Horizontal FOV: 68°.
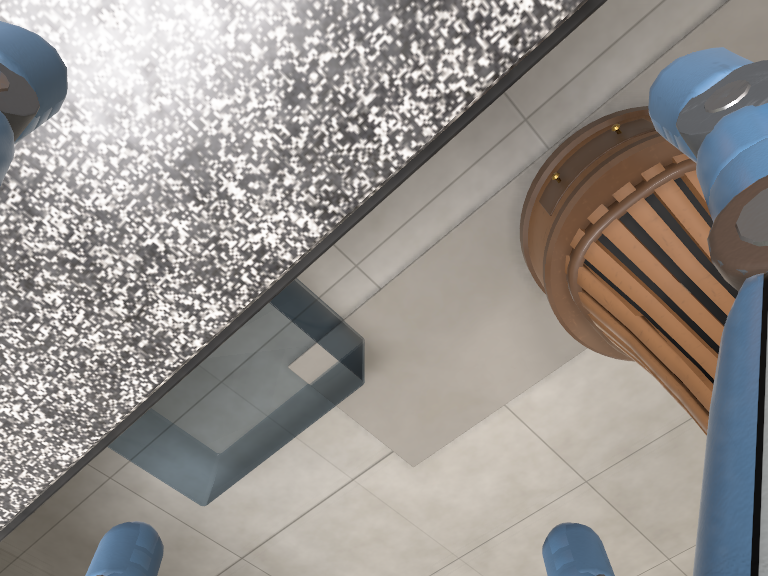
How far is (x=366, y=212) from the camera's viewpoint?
0.670 metres

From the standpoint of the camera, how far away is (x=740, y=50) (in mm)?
1387

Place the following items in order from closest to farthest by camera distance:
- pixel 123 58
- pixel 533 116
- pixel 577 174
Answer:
1. pixel 123 58
2. pixel 577 174
3. pixel 533 116

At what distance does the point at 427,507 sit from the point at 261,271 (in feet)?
5.635

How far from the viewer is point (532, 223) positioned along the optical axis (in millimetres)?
1486

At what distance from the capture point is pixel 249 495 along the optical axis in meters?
2.066

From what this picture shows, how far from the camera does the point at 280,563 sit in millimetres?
2245

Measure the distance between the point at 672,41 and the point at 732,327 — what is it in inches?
62.37

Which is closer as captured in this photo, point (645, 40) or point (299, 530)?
point (645, 40)

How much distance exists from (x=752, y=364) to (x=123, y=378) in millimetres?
749

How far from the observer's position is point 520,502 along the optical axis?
6.956ft

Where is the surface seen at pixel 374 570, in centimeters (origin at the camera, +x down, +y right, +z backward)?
(112.5, -3.8, -228.0)

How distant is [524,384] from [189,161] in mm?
1487

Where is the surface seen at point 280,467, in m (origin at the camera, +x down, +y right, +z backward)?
(0.629, -0.363, -2.006)

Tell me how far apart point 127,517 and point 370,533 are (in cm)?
89.8

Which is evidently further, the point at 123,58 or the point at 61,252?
the point at 61,252

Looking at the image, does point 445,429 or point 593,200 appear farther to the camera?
point 445,429

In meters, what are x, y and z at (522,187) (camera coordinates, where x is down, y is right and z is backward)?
(-0.269, 0.371, -1.535)

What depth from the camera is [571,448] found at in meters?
2.000

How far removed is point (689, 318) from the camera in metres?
1.157

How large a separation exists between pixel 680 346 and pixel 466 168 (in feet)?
2.241

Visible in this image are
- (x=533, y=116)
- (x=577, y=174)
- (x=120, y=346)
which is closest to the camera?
(x=120, y=346)

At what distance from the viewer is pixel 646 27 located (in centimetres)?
136.8
